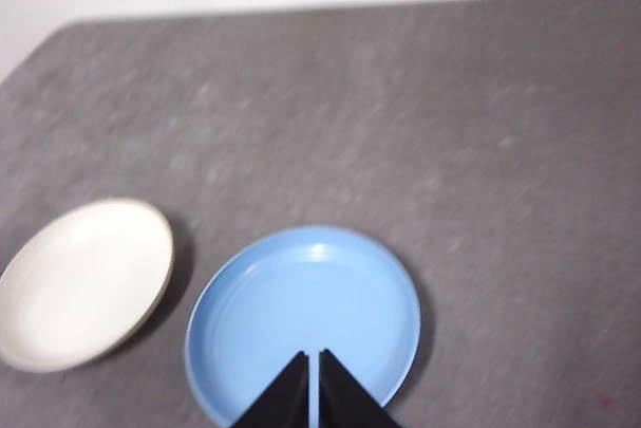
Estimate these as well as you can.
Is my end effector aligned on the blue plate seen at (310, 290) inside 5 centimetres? No.
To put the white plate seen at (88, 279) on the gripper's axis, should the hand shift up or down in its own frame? Down.
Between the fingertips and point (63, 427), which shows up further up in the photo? The fingertips are further up in the photo.
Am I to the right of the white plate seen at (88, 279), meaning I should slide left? Yes.
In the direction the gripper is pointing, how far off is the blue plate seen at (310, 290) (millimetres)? 288 millimetres.
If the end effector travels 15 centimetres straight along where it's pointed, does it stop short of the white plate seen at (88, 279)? Yes.
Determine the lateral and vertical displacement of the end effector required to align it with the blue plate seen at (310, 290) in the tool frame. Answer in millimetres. Left: 1 millimetre, down: 117 millimetres.
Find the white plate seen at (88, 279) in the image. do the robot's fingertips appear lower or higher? In the image, the robot's fingertips appear lower than the white plate seen at (88, 279).
